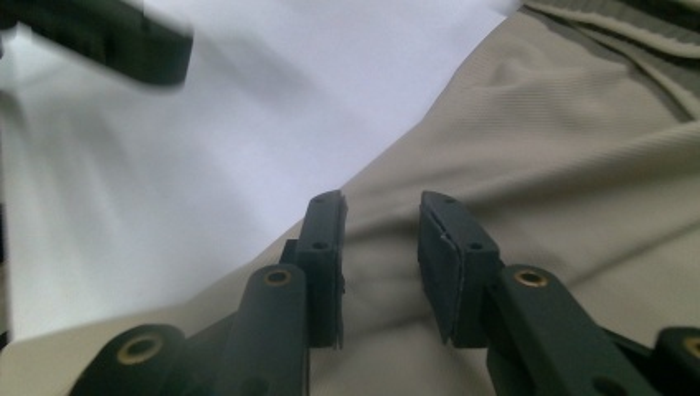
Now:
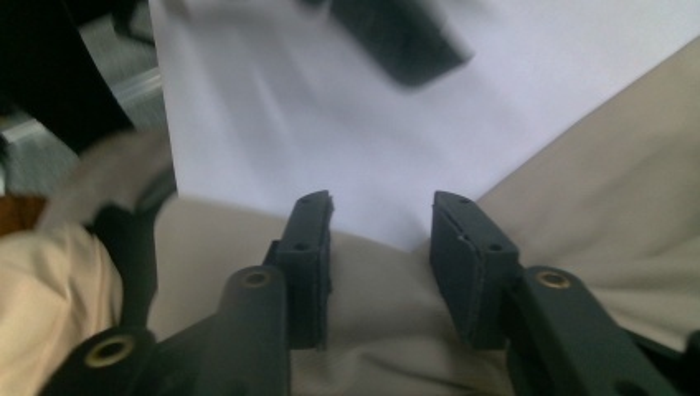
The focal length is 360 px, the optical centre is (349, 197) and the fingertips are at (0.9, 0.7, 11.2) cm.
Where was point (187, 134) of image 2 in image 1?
[25, 256]
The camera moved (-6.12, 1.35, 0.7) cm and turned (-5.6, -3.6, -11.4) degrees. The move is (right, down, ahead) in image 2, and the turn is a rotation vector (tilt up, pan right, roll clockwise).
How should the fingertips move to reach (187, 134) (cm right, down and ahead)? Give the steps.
Same point in image 1: (25, 256)
Lens distortion: small
With the camera's turn undone = (25, 256) rotated by (5.6, 3.6, 11.4) degrees = (63, 159)
Parallax in x = 63 - 187 = -124 px
Pixels from centre = 63 - 349 = -286 px
Depth = (focal length × move right - pixels from centre × move ahead) / parallax = (360 × (-6.12) - (-286) × 0.7) / (-124) = (-2203.2 - (-200.2)) / (-124) = -2003 / (-124) = 16.2 cm
Right of the camera = (x - centre x) × depth / focal length = (187 - 349) × 16.2 / 360 = -7.3 cm
Down from the camera = (y - centre y) × depth / focal length = (134 - 197) × 16.2 / 360 = -2.8 cm
From the fingertips = (right, down, depth) - fingertips = (-7.3, -2.8, 16.2) - (0.9, 0.7, 11.2) = (-8.2, -3.5, 5.0) cm
Between the fingers? no
